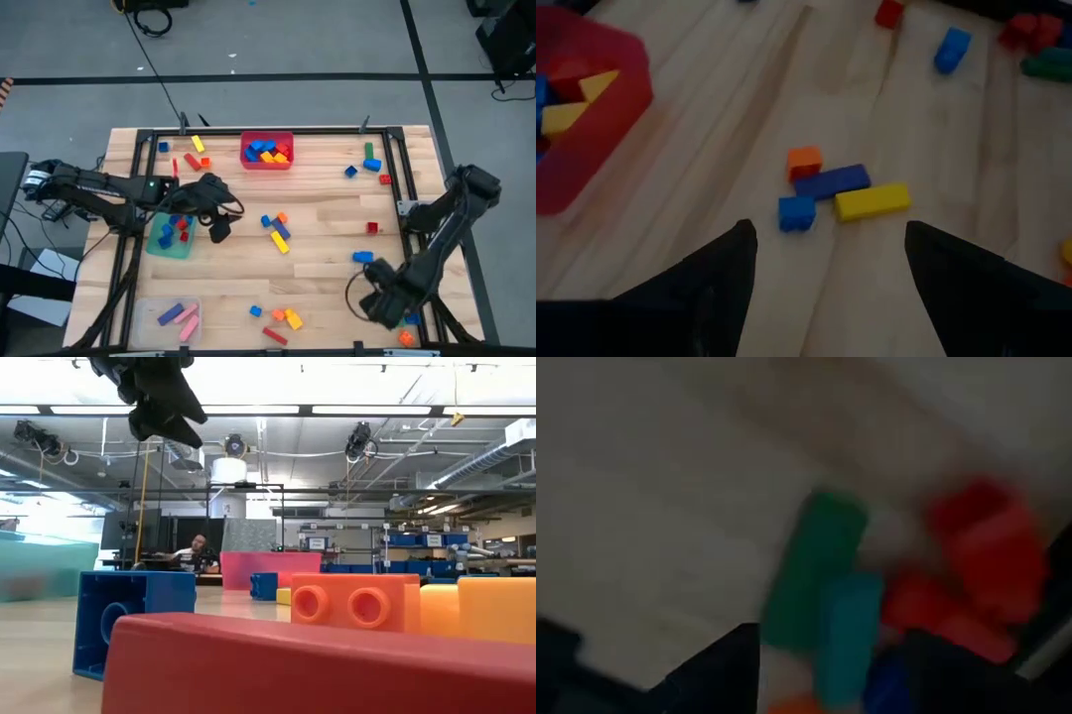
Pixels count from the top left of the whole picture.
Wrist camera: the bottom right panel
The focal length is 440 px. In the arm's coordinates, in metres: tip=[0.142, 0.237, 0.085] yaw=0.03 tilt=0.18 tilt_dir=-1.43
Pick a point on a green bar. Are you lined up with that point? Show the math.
Green bar: at (816, 564)
Spot straight below the gripper: (815, 508)
Offset right in the picture ≈ 0.000 m
Offset up in the picture ≈ -0.023 m
Picture right, in the arm's axes = (cos(yaw), sin(yaw)) = (cos(0.03), sin(0.03)) = (1.000, 0.030)
Picture up, in the arm's axes = (-sin(yaw), cos(yaw)) = (-0.030, 1.000)
Move = offset right × picture right + offset up × picture up = 0.000 × (1.000, 0.030) + (-0.023) × (-0.030, 1.000) = (0.001, -0.023) m
Goal = tip + move = (0.142, 0.237) + (0.001, -0.023) = (0.143, 0.214) m
Length of the move = √(0.001² + (-0.023)²) = 0.023 m
Lined up (within 0.02 m)? 0.023 ≥ 0.02, so no
